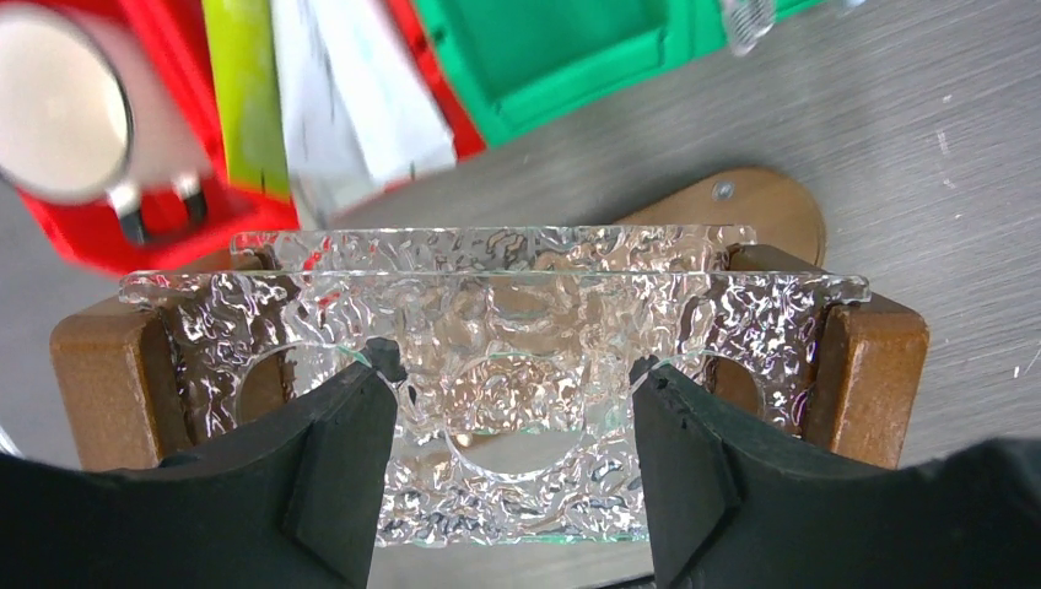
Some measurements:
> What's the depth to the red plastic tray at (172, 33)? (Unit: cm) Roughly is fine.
~25 cm
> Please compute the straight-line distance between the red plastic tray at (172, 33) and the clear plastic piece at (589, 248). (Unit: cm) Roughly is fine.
~23 cm
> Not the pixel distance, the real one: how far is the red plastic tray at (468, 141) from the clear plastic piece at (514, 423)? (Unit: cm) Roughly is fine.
~21 cm
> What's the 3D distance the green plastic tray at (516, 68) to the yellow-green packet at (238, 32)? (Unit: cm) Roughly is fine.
~15 cm
